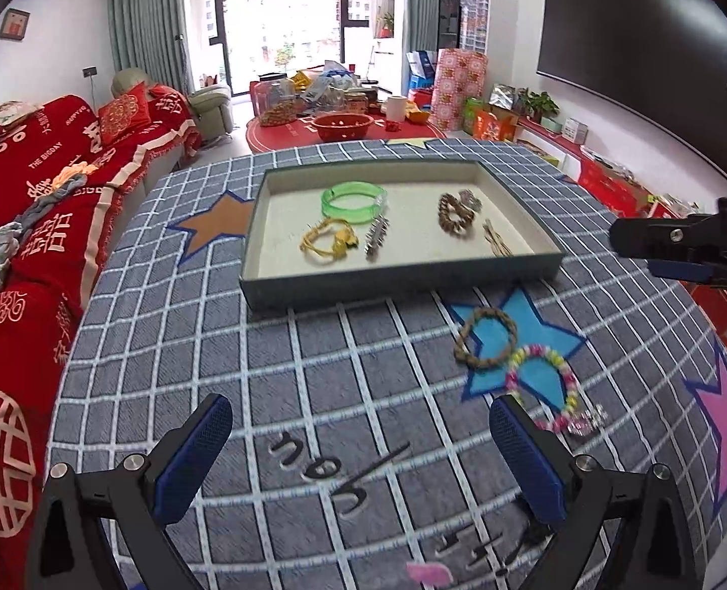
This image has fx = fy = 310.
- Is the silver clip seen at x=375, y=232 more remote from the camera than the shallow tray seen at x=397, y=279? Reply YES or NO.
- YES
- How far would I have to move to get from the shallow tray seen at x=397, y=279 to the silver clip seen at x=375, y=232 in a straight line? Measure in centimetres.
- About 7.8cm
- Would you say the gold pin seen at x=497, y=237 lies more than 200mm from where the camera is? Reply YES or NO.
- YES
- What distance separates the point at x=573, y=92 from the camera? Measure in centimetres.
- About 149.6cm
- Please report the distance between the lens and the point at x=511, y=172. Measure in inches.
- About 17.9in
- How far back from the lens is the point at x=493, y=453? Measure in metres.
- About 0.160m
